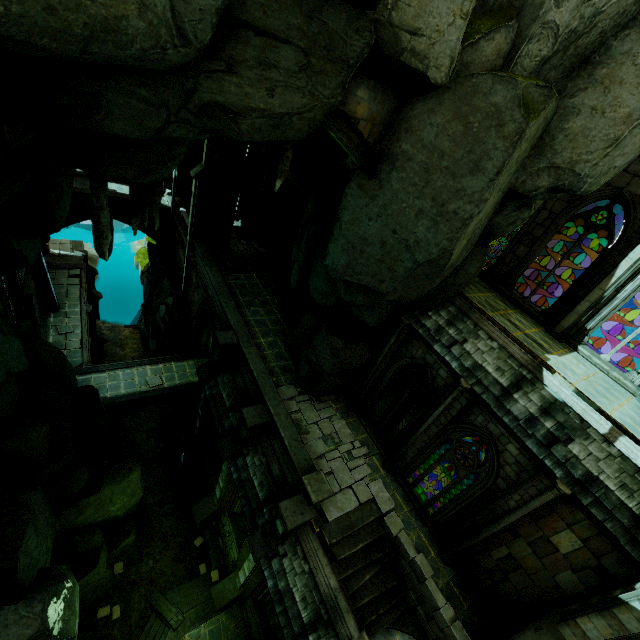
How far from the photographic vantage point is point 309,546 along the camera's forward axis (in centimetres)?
1119

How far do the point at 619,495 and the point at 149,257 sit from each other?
3474 centimetres

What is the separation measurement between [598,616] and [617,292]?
8.99m

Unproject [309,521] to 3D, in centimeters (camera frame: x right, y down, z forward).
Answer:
(-38, 724, 1150)

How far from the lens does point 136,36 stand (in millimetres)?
3779

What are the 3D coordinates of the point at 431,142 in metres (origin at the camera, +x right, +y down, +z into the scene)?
(2.68, -4.26, 7.68)

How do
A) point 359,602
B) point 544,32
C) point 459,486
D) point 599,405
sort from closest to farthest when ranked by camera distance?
1. point 544,32
2. point 599,405
3. point 359,602
4. point 459,486

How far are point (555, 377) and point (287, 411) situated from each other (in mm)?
9610

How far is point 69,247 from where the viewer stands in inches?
1188

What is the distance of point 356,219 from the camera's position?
9.66 metres

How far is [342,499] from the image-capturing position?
40.1 feet

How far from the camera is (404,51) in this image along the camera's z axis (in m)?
6.39

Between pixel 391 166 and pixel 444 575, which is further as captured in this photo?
pixel 444 575

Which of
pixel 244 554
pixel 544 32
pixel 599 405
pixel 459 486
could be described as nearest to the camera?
pixel 544 32

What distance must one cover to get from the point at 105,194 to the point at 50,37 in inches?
174

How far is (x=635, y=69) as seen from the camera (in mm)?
6824

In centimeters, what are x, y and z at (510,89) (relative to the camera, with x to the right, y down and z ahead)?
(409, -495, 687)

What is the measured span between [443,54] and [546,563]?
13326mm

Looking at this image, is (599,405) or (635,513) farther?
(599,405)

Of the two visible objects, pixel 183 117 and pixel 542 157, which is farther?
pixel 542 157

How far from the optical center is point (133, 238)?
1729 inches

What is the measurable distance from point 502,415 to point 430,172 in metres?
7.46

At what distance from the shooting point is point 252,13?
5.02 metres
